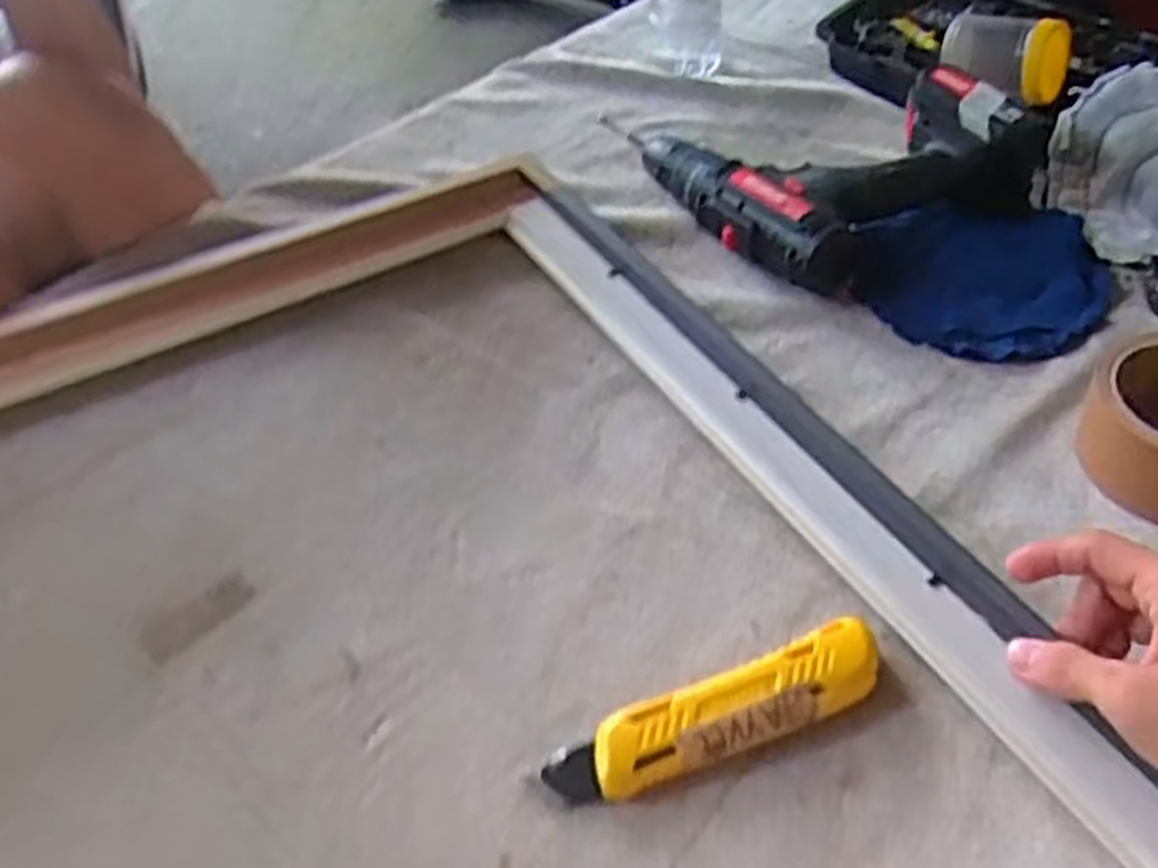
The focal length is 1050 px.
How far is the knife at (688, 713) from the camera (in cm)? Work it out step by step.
Edges: (547, 788), (878, 649)
True size parallel to the image plane ≈ 14.7 cm
Size in pixels = √((878 - 547)² + (788 - 649)²) = 359 px
Distance = focal length · true size / size in pixels = 1050 · 14.7 / 359 = 43.0 cm
